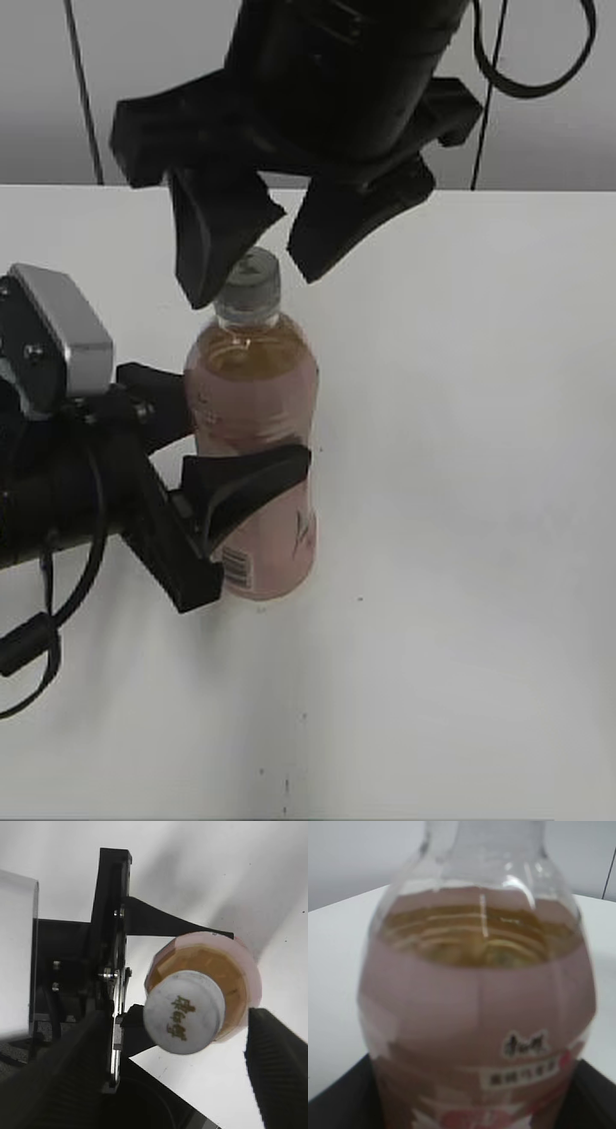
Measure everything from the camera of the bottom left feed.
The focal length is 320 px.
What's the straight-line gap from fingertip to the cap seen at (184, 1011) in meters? 0.01 m.
